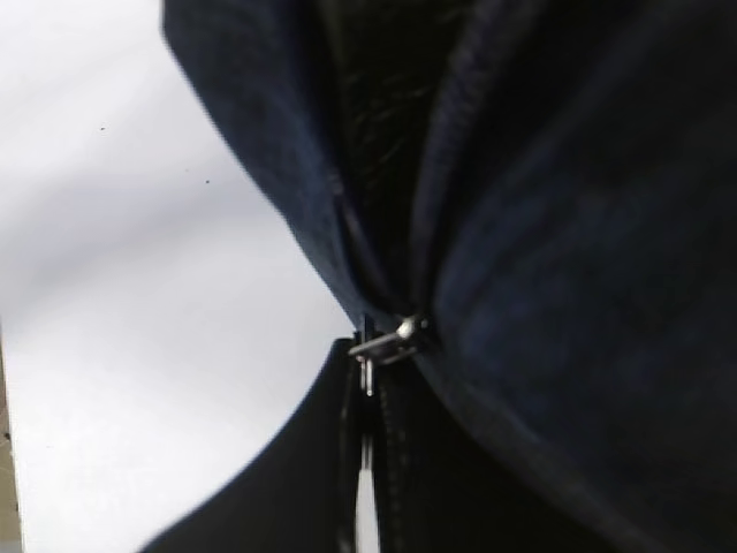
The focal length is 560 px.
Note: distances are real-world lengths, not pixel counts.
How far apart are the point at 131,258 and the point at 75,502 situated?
0.362ft

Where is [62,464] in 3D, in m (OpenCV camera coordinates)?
(-0.120, 0.081, 0.221)

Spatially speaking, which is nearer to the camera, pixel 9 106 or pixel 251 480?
pixel 251 480

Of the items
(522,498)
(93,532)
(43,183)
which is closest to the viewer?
(522,498)

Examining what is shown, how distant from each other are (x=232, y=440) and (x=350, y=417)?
13.9 centimetres

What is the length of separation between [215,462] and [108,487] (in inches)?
1.70

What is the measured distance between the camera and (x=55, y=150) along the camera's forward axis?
326mm

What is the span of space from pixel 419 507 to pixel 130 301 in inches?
9.00

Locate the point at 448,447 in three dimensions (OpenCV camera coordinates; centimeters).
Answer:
(1.1, 2.6, 7.7)

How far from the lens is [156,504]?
0.204 meters

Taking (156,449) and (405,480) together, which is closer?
(405,480)

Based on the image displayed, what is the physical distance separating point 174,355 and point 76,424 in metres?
0.046

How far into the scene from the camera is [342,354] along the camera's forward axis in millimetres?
106

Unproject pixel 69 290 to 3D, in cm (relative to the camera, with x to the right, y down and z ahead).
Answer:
(-14.4, 1.7, 27.2)

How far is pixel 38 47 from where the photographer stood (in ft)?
1.213

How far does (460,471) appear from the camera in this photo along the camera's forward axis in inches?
2.82

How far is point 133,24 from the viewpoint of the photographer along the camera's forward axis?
0.361 metres

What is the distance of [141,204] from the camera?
294 millimetres

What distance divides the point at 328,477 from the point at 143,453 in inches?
6.88

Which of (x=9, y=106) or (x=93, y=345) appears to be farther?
(x=9, y=106)

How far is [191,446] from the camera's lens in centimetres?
21.3

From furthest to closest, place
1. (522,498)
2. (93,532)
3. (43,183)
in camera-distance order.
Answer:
1. (43,183)
2. (93,532)
3. (522,498)

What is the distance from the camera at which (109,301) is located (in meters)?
0.263
